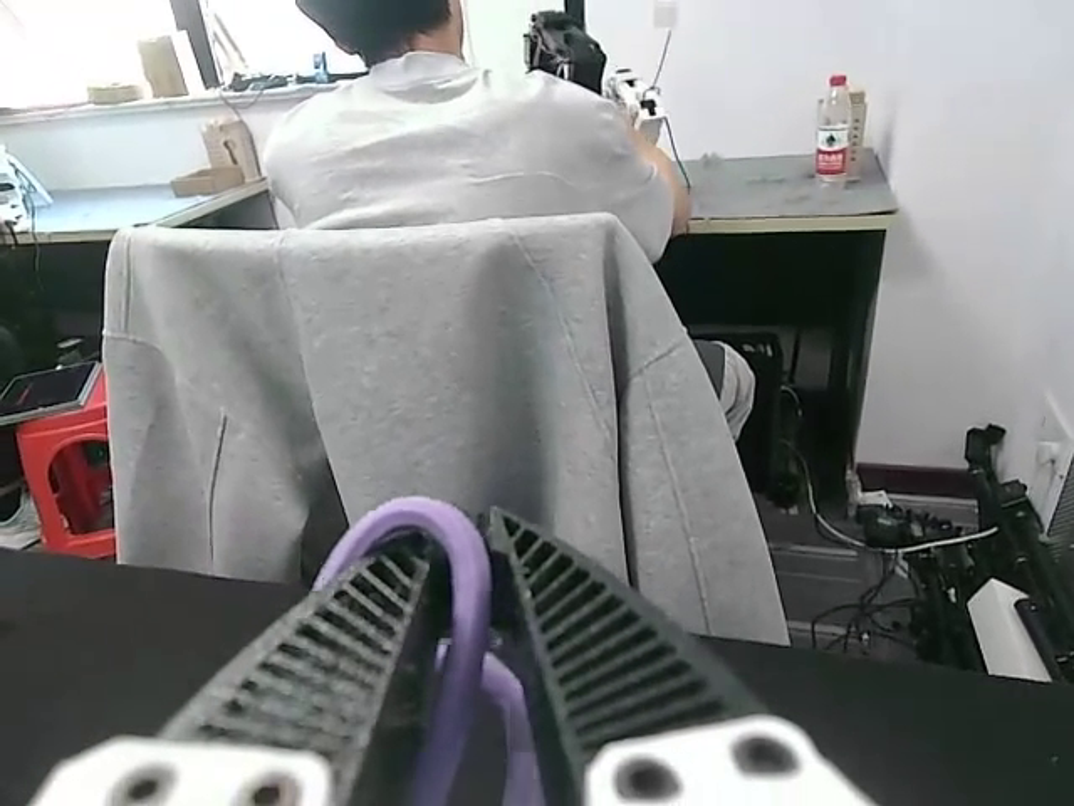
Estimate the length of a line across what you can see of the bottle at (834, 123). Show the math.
True size ≈ 19.7 cm
Edges: (832, 183), (836, 76)
Size in pixels = sqrt((836 - 832)^2 + (183 - 76)^2) = 107 px
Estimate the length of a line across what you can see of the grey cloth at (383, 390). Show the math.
True size ≈ 55.8 cm
Edges: (107, 357), (728, 433)
Size in pixels = sqrt((728 - 107)^2 + (433 - 357)^2) = 626 px
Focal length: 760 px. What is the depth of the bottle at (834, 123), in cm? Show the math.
Depth = focal length * true size / size in pixels = 760 * 19.7 / 107 = 139.9 cm
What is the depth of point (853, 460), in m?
1.736
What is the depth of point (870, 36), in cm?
145.0
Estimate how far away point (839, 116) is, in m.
1.445
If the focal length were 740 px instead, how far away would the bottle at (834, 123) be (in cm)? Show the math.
Depth = focal length * true size / size in pixels = 740 * 19.7 / 107 = 136.2 cm
